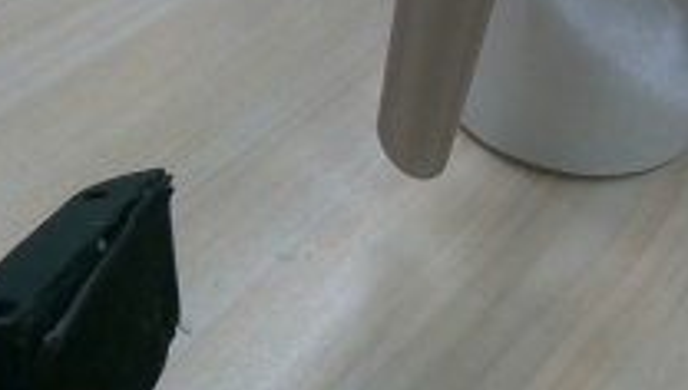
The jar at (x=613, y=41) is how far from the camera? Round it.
0.15 meters

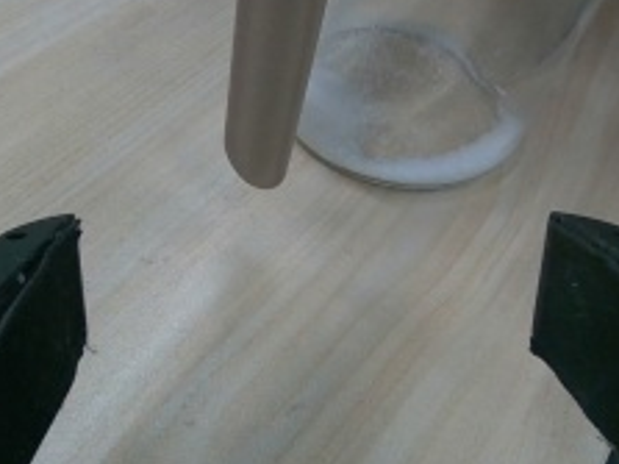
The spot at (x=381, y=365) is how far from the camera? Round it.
0.14 meters

